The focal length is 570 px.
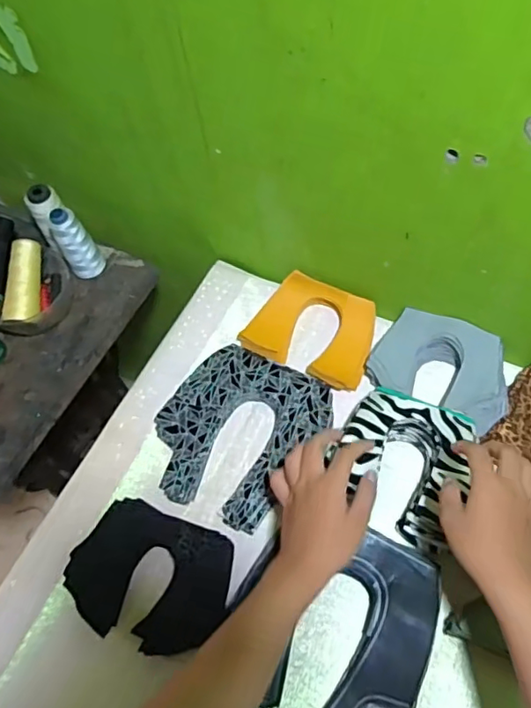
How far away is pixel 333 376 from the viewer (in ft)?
2.307

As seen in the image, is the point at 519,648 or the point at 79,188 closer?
the point at 519,648

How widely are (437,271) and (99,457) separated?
44.3 centimetres

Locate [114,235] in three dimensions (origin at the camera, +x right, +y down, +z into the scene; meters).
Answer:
(-0.226, -0.188, 0.901)

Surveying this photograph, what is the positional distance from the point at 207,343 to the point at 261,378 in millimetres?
103

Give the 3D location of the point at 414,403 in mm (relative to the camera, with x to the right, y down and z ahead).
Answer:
(171, 53, 632)

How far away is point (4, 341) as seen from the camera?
785 mm

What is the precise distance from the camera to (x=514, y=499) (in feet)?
1.520

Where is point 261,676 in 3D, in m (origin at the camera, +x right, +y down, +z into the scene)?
(0.000, 0.237, 0.437)

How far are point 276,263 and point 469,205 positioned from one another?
30.6cm

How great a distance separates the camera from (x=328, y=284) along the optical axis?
0.749 m

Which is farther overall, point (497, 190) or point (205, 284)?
point (205, 284)

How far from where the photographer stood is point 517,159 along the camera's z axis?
0.452 meters

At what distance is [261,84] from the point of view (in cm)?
52.2

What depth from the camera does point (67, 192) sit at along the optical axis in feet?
2.826

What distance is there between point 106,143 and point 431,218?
0.433 m

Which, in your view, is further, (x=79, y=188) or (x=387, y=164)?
(x=79, y=188)

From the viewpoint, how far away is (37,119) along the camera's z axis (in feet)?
2.491

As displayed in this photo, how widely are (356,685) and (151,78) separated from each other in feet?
2.056

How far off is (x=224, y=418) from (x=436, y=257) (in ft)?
1.014

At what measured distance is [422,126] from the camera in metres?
0.470

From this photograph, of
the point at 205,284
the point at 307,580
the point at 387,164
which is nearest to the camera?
the point at 307,580

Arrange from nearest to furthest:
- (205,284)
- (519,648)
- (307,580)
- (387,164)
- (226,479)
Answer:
(519,648) → (307,580) → (387,164) → (226,479) → (205,284)
